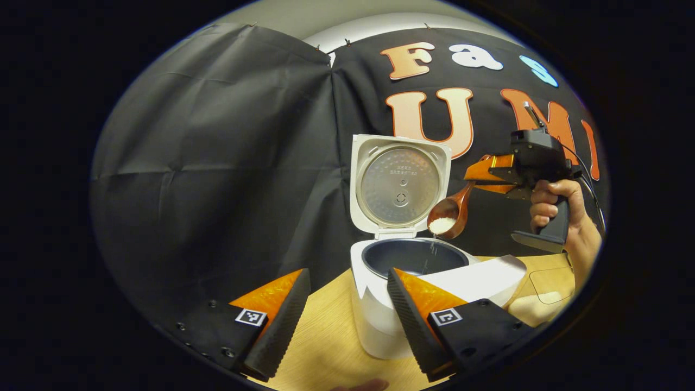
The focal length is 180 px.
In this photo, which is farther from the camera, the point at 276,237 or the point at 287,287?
the point at 276,237

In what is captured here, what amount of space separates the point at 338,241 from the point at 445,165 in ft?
1.84

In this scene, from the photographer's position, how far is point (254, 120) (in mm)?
494

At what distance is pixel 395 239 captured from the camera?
0.39 m

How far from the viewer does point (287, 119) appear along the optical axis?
601mm

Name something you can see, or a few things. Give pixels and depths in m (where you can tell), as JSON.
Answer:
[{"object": "dark inner pot", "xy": [412, 256], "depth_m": 0.385}, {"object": "wooden spoon", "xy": [452, 213]}, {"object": "wooden table", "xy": [326, 348]}, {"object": "white container", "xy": [478, 279]}, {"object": "rice cooker", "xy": [380, 309]}]

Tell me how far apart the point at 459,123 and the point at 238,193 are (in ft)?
2.51

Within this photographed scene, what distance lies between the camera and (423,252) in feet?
1.22

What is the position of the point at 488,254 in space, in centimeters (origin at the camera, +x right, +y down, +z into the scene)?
(54.9, 24.9, 47.1)

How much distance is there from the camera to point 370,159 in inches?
14.02

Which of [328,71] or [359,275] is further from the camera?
[328,71]

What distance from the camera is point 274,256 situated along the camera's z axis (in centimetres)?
56.1

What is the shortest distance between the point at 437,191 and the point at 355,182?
0.21m

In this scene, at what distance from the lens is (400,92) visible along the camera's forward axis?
0.56 m

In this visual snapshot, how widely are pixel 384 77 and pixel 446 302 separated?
893 mm

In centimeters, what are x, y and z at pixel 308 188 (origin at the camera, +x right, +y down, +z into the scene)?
(-15.3, -4.6, 67.6)

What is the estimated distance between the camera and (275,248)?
56.5 centimetres

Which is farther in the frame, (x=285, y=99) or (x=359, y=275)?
(x=285, y=99)
